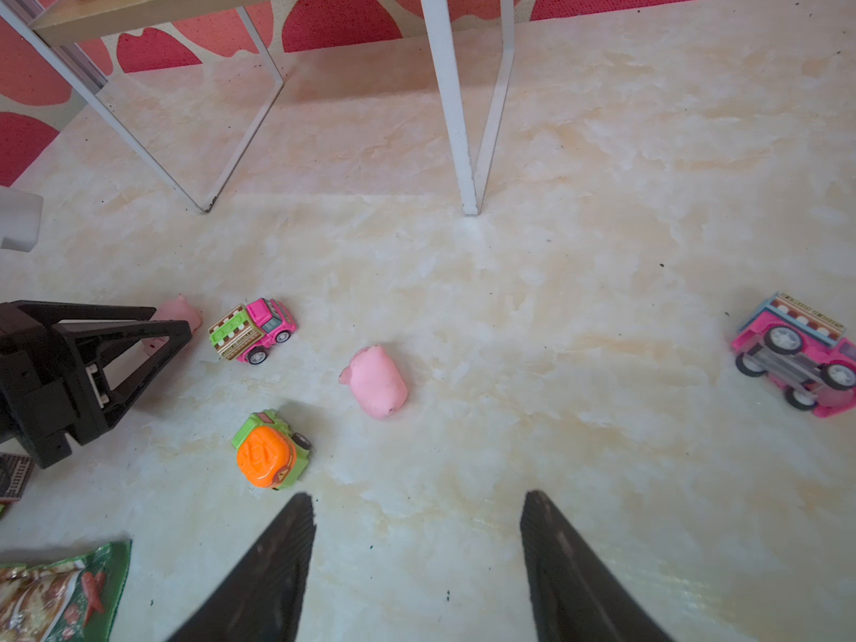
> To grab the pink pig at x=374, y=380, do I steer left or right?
left
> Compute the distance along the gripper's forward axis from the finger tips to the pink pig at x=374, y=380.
approx. 4.3 inches
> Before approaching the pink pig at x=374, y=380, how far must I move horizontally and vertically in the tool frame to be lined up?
left 0.9 inches / down 1.8 inches
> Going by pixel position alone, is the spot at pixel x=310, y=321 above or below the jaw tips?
above
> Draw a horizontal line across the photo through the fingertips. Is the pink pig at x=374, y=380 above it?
yes
